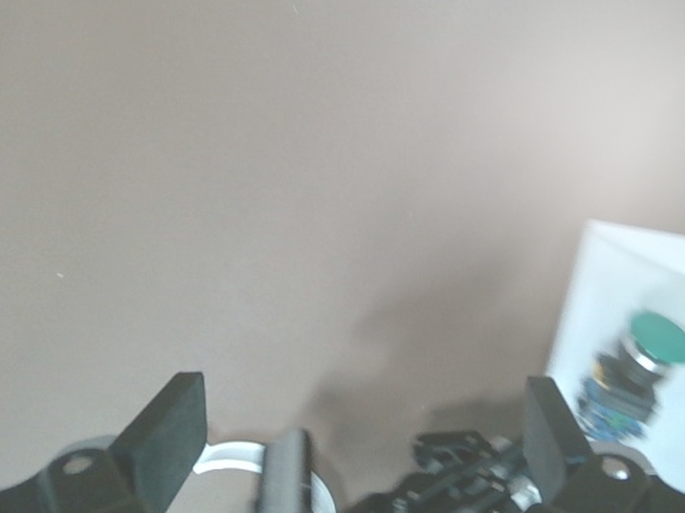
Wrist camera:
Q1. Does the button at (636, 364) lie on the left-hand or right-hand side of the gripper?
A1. right

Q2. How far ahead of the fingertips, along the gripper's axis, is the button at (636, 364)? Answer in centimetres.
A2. about 14.0cm

